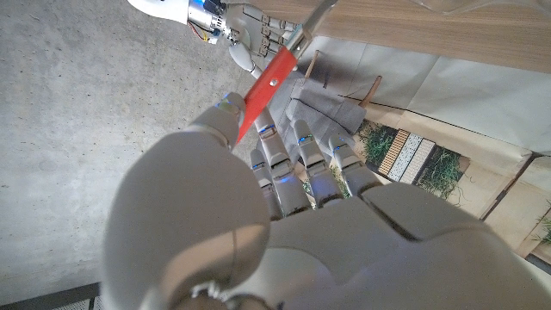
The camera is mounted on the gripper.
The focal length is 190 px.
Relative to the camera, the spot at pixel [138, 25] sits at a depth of 645mm.
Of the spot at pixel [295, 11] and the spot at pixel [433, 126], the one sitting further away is the spot at pixel [295, 11].
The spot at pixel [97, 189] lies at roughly 856mm from the camera.
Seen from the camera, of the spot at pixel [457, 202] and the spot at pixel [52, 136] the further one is the spot at pixel [52, 136].
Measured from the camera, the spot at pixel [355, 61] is 672mm away.
